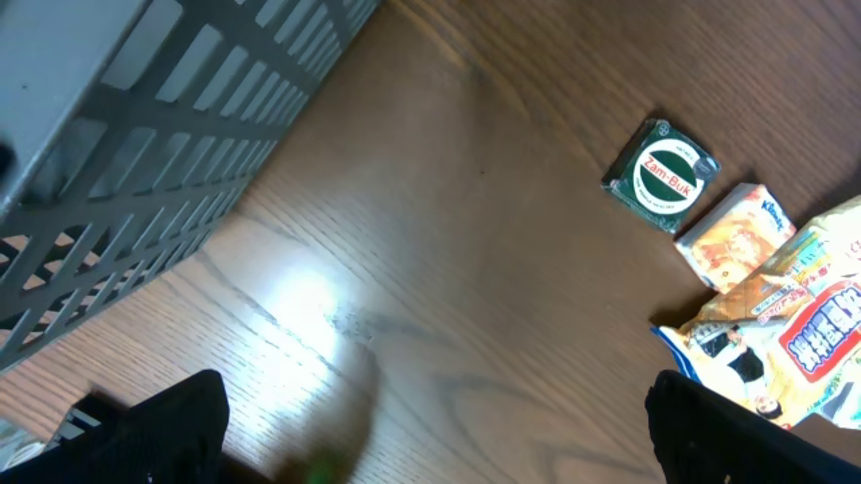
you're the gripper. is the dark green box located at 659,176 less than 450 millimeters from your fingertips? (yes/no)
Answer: yes
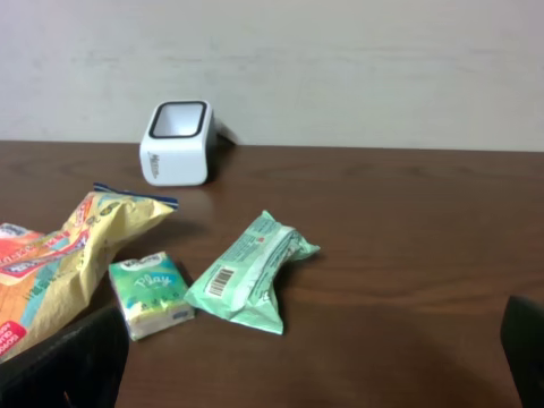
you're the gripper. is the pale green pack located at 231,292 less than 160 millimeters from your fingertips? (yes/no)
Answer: no
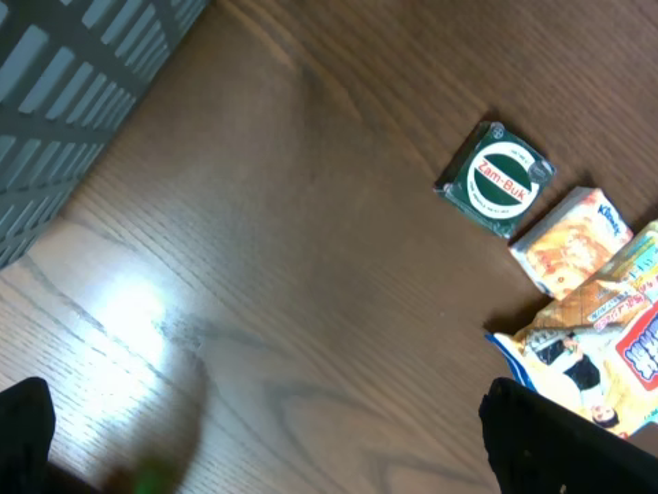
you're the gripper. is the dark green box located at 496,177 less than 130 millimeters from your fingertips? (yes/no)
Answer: no
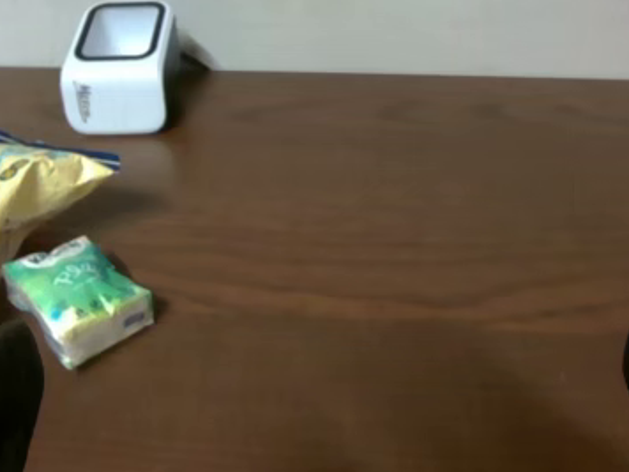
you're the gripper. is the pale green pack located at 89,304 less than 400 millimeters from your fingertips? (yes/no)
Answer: yes
